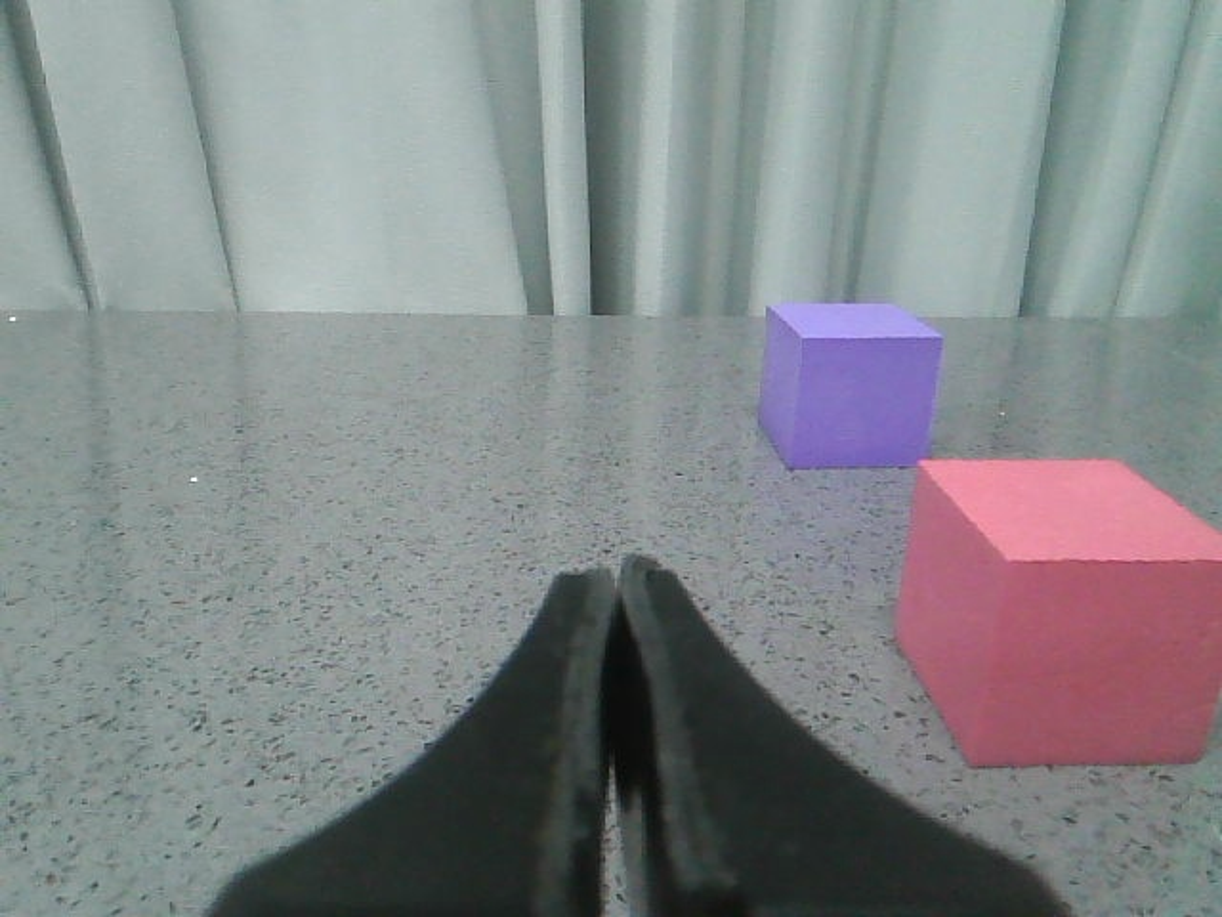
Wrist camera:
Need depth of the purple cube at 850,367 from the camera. Looks like 39.3 centimeters.
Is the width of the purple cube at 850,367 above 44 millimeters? yes
